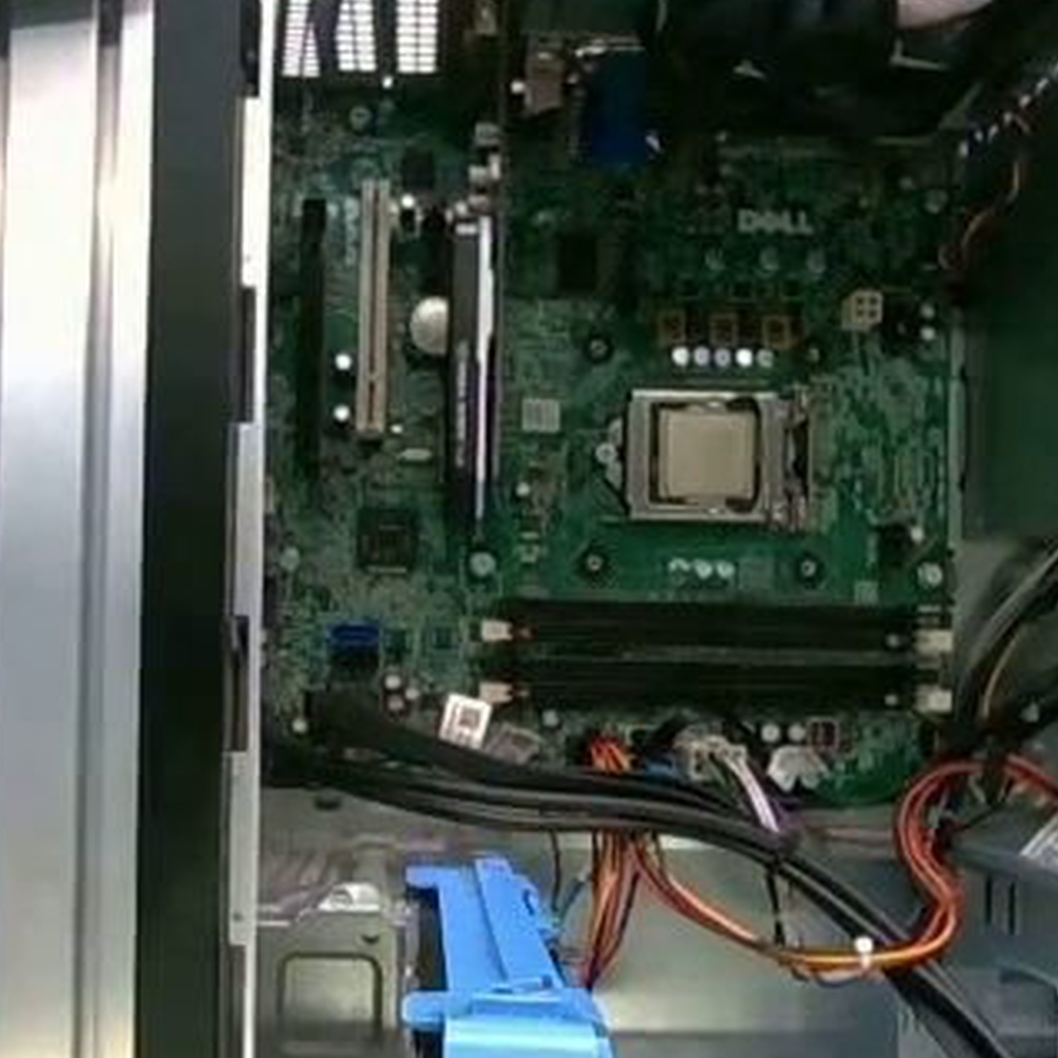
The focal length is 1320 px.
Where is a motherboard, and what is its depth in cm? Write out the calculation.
Pixel: (613, 394)
Opposite edges: (572, 741), (638, 146)
Size in the image = √((638 - 572)² + (741 - 146)²) = 599 px
True size ≈ 20.8 cm
Distance = focal length · true size / size in the image = 1320 · 20.8 / 599 = 45.8 cm
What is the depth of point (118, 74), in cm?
46.8
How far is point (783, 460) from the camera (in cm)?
45.1
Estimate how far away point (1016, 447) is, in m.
0.430
